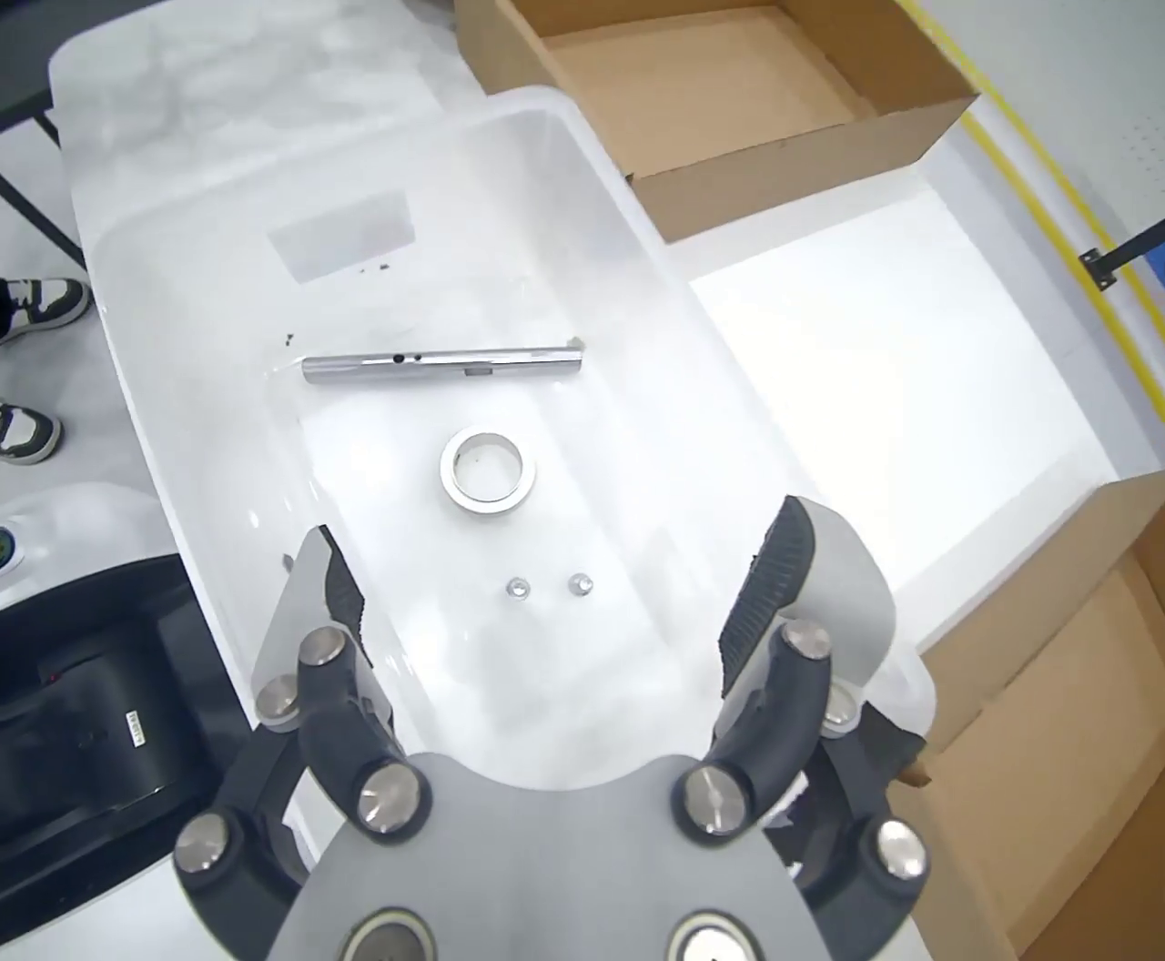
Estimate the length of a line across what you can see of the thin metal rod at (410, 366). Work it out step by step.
Physical size ≈ 15.5 cm
Endpoints: (303, 373), (581, 355)
Size in pixels = √((581 − 303)² + (373 − 355)²) = 279 px
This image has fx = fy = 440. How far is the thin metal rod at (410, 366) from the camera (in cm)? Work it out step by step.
Depth = focal length × physical size / size in pixels = 440 × 15.5 / 279 = 24.4 cm
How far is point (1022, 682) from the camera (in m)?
0.190
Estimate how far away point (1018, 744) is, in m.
0.184
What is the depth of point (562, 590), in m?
0.236
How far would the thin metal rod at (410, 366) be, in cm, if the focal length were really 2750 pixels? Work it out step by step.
Depth = focal length × physical size / size in pixels = 2750 × 15.5 / 279 = 152.8 cm
